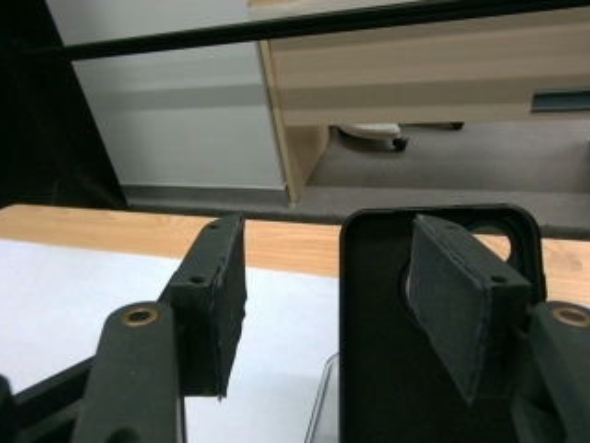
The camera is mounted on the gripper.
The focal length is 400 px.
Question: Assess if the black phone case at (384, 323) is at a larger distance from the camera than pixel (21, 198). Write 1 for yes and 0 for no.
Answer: 0

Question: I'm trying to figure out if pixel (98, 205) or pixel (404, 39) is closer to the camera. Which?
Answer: pixel (404, 39)

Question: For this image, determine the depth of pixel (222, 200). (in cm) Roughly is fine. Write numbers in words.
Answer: one hundred sixty-nine centimetres

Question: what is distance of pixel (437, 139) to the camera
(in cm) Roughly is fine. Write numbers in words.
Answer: one hundred ninety centimetres

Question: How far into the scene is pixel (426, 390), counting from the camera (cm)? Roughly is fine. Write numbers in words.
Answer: sixteen centimetres

